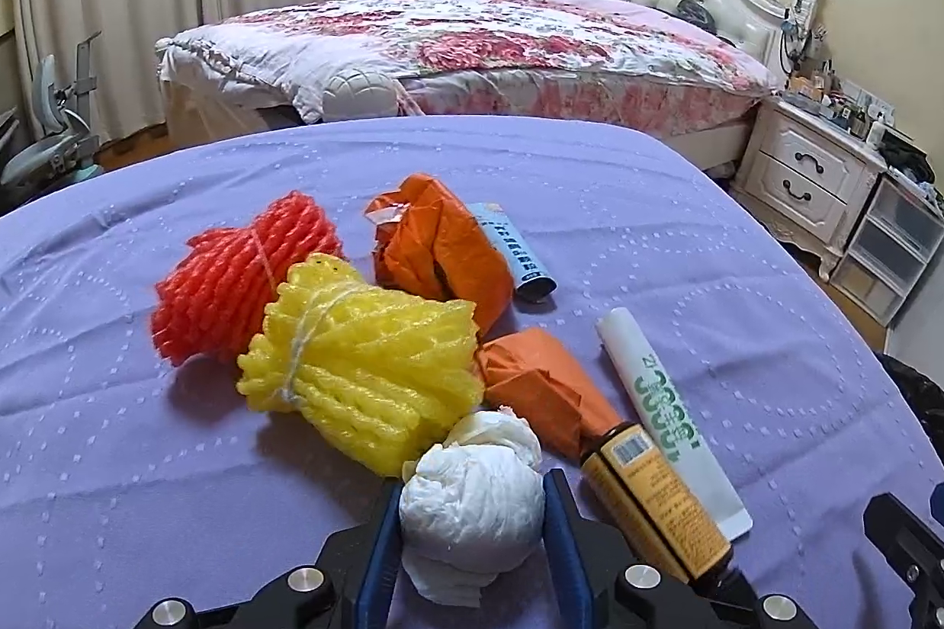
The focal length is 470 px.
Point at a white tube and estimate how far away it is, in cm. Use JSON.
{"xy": [646, 380], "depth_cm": 15.7}
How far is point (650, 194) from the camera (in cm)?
28.7
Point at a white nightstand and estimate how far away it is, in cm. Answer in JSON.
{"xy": [807, 180], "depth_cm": 128.4}
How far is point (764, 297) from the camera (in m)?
0.220
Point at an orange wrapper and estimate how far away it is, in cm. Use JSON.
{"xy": [434, 252], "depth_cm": 16.7}
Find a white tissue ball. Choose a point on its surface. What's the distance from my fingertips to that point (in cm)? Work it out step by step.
Where the fingertips would meet: at (471, 495), depth ~ 13.1 cm
White tissue ball: at (472, 503), depth ~ 9.8 cm
Forward = object depth - fingertip depth = 9.8 - 13.1 = -3.3 cm
Right of the fingertips ~ 0.0 cm
Down from the fingertips ~ -0.7 cm
Distance = sqrt(forward**2 + right**2 + down**2) = sqrt((-3.3)**2 + 0.0**2 + (-0.7)**2) = 3.4 cm
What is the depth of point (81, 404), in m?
0.145
